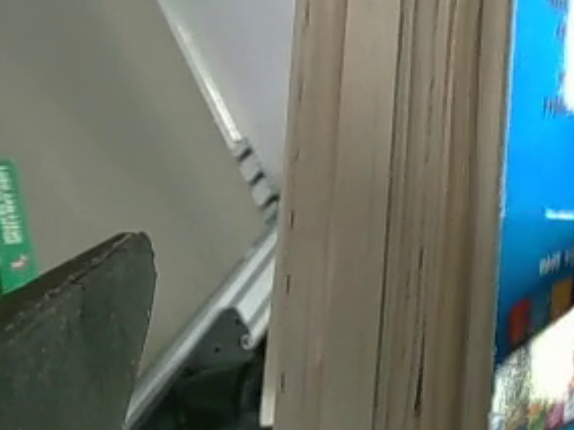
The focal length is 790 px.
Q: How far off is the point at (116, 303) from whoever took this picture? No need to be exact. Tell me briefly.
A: The distance between the lens and the point at (116, 303) is 0.13m.
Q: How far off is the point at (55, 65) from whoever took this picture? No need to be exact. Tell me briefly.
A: The distance between the lens and the point at (55, 65) is 0.63m.
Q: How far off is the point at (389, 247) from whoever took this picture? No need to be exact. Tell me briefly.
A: The distance between the lens and the point at (389, 247) is 0.12m.
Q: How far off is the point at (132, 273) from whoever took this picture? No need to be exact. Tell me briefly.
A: The distance between the lens and the point at (132, 273) is 0.14m.
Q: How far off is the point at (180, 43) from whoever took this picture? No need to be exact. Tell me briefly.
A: The distance between the lens and the point at (180, 43) is 0.78m.
